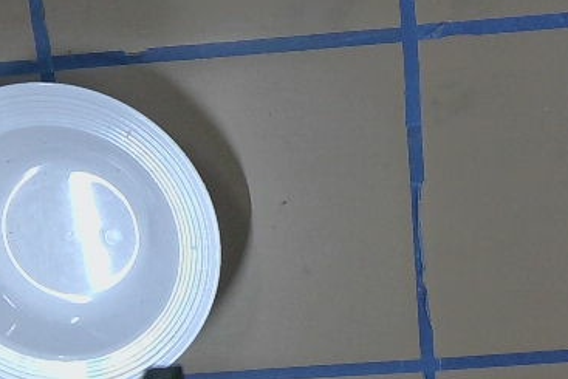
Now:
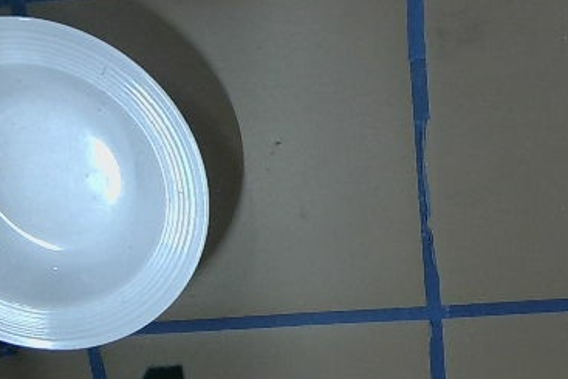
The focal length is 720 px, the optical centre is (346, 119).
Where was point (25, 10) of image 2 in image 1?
[54, 77]
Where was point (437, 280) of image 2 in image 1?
[431, 334]
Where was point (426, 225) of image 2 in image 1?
[421, 280]
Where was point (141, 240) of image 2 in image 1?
[153, 294]
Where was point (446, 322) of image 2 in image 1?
[439, 374]
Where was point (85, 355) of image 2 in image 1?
out of view
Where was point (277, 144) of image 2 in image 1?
[283, 203]
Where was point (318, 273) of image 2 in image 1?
[318, 326]
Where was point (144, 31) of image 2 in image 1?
[164, 98]
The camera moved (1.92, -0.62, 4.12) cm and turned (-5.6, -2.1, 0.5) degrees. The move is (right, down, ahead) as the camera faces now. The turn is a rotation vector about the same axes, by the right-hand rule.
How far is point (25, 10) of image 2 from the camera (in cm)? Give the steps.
Same point in image 1: (54, 77)
Lens distortion: small
Corrected for the turn = (54, 77) rotated by (5.6, 2.1, -0.5) degrees = (81, 9)
Parallax in x = 81 - 25 = 56 px
Pixels from centre = 81 - 346 = -265 px
Depth = (focal length × move right - pixels from centre × move ahead) / parallax = (720 × 1.92 - (-265) × 4.12) / 56 = (1382.4 - (-1091.8)) / 56 = 2474.2 / 56 = 44.2 cm
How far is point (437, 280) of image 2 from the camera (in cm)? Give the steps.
Same point in image 1: (431, 334)
Lens distortion: small
Corrected for the turn = (431, 334) rotated by (5.6, 2.1, -0.5) degrees = (457, 259)
Parallax in y = 259 - 280 = -21 px
Pixels from centre = 259 - 119 = 140 px
Depth = (focal length × move down - pixels from centre × move ahead) / parallax = (720 × (-0.62) - 140 × 4.12) / (-21) = (-446.4 - 576.8) / (-21) = -1023.2 / (-21) = 48.7 cm
